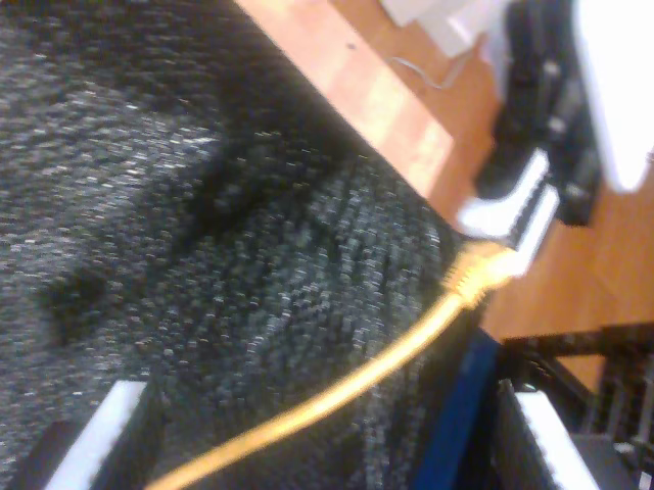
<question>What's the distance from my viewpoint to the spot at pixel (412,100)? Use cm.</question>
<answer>75.7 cm</answer>
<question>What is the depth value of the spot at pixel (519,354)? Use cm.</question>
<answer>68.9 cm</answer>
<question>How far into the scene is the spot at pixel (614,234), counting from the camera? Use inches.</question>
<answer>89.1 in</answer>
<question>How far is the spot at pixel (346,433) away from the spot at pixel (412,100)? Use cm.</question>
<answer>41.7 cm</answer>
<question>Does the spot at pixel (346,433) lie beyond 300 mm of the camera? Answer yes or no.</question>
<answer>yes</answer>
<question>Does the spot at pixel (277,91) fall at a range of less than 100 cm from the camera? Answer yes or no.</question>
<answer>yes</answer>
